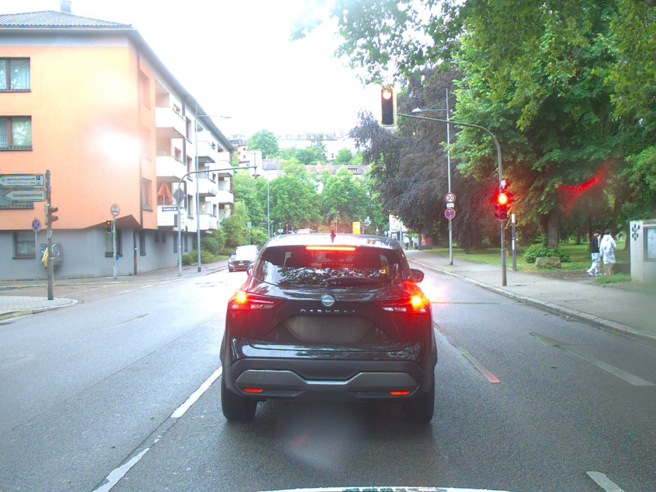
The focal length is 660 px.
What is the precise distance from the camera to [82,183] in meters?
33.8

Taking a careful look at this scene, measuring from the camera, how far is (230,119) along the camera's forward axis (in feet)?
130

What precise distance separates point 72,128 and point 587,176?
84.0 feet

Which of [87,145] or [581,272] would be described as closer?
[581,272]

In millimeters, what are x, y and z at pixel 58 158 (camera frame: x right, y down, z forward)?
(-13425, -4143, 33762)

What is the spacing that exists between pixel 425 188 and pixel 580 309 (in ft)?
118

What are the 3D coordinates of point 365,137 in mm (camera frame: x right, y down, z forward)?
(3618, -9949, 63424)

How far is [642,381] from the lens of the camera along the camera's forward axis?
7395 millimetres

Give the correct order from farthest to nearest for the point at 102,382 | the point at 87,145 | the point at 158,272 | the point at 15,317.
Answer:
the point at 158,272, the point at 87,145, the point at 15,317, the point at 102,382

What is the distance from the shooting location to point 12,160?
33.7m

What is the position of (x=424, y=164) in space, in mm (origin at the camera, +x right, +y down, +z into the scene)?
(7171, -5833, 49115)

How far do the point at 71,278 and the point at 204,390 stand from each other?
29.4 m

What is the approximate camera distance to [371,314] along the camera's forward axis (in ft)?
16.7

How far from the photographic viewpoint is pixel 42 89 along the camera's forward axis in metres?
33.7

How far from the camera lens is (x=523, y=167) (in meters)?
34.8

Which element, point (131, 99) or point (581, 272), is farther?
point (131, 99)

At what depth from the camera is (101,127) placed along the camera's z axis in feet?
111

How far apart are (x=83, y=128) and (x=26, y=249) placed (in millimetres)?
6570

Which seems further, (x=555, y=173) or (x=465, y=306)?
(x=555, y=173)

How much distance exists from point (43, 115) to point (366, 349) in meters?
32.8

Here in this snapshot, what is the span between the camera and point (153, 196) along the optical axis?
3861cm

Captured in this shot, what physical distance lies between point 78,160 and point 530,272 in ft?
74.1

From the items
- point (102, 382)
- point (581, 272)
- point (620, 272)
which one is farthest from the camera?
point (581, 272)
